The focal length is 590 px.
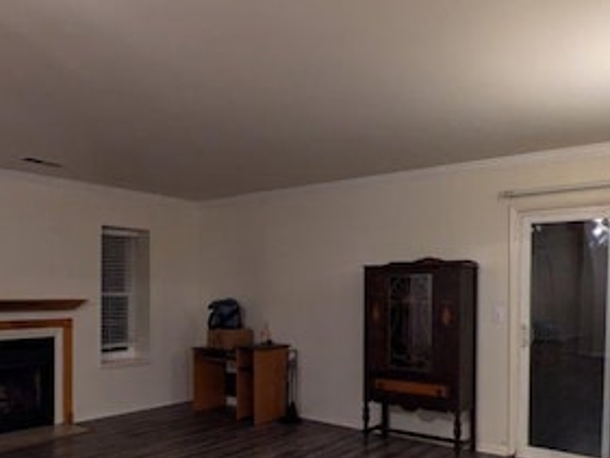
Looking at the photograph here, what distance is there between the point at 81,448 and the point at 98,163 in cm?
250

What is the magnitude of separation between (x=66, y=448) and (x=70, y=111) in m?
2.97

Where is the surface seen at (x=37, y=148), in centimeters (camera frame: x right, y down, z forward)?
(-210, -60, 475)

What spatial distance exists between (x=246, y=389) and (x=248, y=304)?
107 cm

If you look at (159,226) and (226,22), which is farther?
(159,226)

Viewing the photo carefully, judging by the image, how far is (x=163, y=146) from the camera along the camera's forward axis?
462cm

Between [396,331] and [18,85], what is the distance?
11.5 feet

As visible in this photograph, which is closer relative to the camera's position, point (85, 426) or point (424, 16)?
point (424, 16)

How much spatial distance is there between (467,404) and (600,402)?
1.02m

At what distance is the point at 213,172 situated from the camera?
5610 mm

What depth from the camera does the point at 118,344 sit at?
671 cm

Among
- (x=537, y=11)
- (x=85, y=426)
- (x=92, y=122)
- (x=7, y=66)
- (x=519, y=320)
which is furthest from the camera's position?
(x=85, y=426)

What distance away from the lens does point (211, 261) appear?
23.8 ft

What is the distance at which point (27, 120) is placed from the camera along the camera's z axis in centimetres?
398

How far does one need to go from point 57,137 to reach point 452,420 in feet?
13.2

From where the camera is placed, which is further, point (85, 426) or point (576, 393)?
point (85, 426)

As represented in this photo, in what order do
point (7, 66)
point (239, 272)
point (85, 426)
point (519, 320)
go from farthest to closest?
point (239, 272) → point (85, 426) → point (519, 320) → point (7, 66)

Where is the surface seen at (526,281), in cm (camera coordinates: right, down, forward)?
(184, 46, 487)

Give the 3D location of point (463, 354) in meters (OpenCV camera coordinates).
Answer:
(1.33, 1.08, 4.85)

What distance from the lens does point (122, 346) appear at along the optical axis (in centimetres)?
674

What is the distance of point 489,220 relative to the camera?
16.7 feet

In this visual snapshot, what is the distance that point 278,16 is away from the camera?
2.51 m

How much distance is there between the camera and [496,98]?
3530 millimetres
